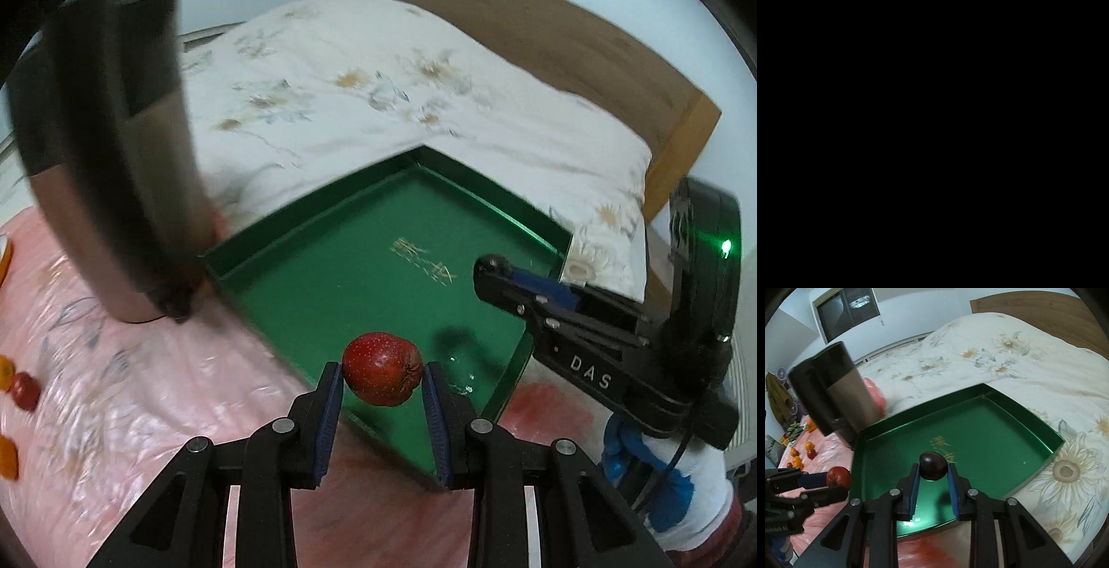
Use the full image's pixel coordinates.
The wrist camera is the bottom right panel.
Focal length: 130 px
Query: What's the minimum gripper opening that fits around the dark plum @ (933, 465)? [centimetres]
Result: 2.5 centimetres.
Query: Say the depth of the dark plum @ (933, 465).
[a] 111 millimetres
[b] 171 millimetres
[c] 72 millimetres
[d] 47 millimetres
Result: a
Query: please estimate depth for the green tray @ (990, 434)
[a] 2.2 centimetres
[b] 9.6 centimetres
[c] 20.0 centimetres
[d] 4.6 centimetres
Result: c
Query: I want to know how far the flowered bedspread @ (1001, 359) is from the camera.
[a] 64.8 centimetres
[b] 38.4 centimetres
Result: b
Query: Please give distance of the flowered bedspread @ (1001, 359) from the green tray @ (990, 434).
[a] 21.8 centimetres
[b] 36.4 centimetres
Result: b
